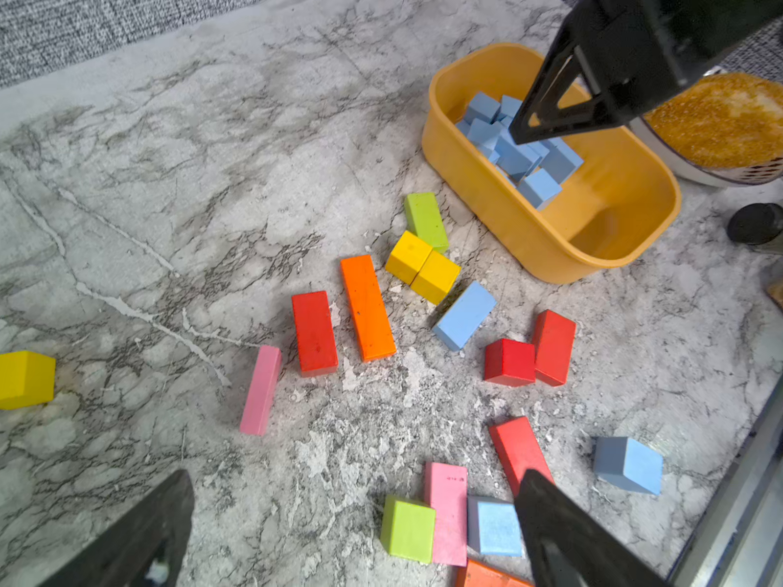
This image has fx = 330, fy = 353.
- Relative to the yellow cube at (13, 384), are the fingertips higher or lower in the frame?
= Lower.
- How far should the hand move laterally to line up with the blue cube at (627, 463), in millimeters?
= right: 208
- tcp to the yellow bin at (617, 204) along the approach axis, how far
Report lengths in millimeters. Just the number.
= 293
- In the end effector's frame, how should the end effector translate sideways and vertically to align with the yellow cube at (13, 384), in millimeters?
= left: 221 / down: 57
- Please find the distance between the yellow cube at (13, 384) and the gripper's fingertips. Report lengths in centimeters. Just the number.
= 25.2
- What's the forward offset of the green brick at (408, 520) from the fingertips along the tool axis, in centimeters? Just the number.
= 6.9
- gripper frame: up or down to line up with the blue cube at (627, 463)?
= down
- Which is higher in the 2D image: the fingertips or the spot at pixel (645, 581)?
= The fingertips.
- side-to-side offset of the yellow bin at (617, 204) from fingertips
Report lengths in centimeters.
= right: 28.6
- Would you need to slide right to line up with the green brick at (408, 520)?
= Yes.
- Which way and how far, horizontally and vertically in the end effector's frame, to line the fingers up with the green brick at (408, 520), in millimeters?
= right: 39 / down: 131
